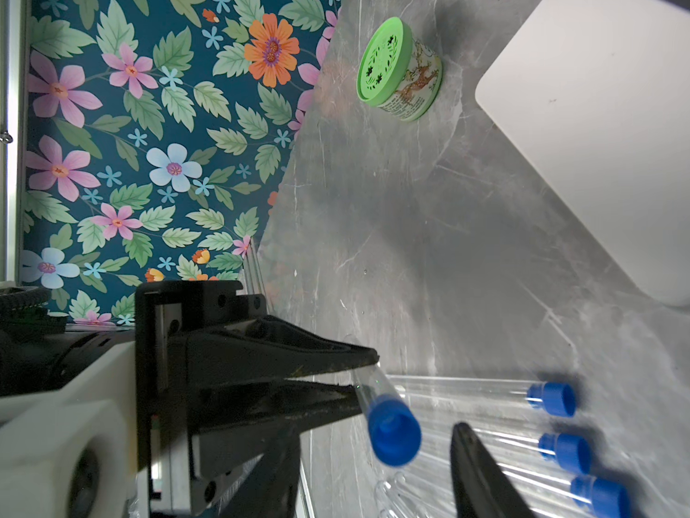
1. After a 47 centimeters push forward along its pointing axis, is the end effector still shy of the round green lid located at [380, 72]? Reply YES or NO.
NO
2. Estimate the straight-line distance from the gripper tips to the blue stopper located at [393, 425]. No need to be exact.
1 centimeter from the fingertips.
3. Lining up with the round green lid located at [380, 72] — what's the left/right and up/down move for the gripper? No need to be exact.
Move 1 centimeter to the right and 11 centimeters up to align with the round green lid located at [380, 72].
